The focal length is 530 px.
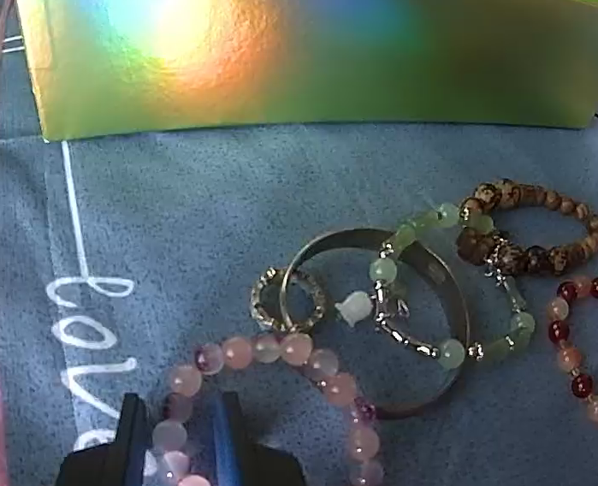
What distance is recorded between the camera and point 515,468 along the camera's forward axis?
0.434 ft

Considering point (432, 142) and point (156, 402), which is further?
point (432, 142)

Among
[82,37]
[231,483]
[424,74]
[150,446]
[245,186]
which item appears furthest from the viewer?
[424,74]

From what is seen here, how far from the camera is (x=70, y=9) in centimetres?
14.5

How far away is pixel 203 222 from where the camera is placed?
17.1 centimetres

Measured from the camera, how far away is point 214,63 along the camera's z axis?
179mm

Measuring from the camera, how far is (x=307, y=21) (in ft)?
0.57

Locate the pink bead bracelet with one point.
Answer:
[280, 351]

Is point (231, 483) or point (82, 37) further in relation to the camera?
point (82, 37)

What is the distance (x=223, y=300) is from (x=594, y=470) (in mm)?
129

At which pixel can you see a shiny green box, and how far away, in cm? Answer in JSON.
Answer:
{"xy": [312, 47], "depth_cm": 18.4}

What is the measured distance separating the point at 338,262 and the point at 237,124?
7.2 centimetres

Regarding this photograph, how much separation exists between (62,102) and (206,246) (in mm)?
76

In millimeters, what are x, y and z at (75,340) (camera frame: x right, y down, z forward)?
(-61, 27, 135)

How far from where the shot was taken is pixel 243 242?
0.552 ft

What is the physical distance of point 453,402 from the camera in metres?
0.14

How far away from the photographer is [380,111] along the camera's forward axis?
0.22 metres

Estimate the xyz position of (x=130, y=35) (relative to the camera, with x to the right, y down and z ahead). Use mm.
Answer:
(-53, -70, 159)
